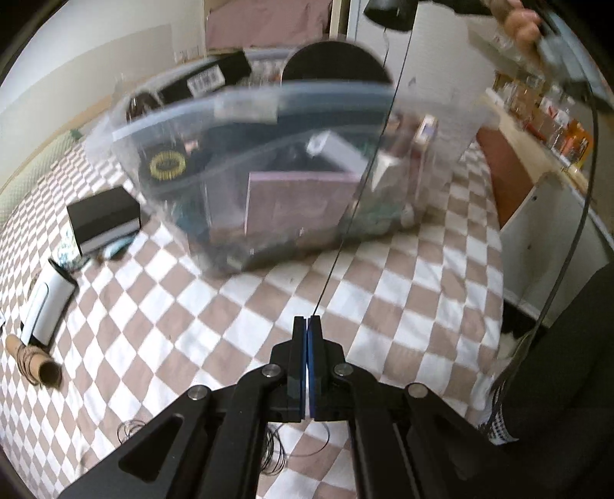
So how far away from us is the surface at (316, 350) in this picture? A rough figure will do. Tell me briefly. From the lens, the surface at (316, 350) is about 0.09 meters away.
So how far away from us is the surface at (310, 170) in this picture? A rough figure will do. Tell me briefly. From the lens, the surface at (310, 170) is about 0.17 meters away.
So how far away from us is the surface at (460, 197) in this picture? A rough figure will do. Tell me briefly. From the lens, the surface at (460, 197) is about 0.33 meters away.
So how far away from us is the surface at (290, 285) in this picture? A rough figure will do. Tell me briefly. From the lens, the surface at (290, 285) is about 0.26 meters away.
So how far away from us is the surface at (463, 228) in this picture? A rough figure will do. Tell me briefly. From the lens, the surface at (463, 228) is about 0.29 meters away.
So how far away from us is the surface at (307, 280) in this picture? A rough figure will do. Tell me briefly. From the lens, the surface at (307, 280) is about 0.26 meters away.
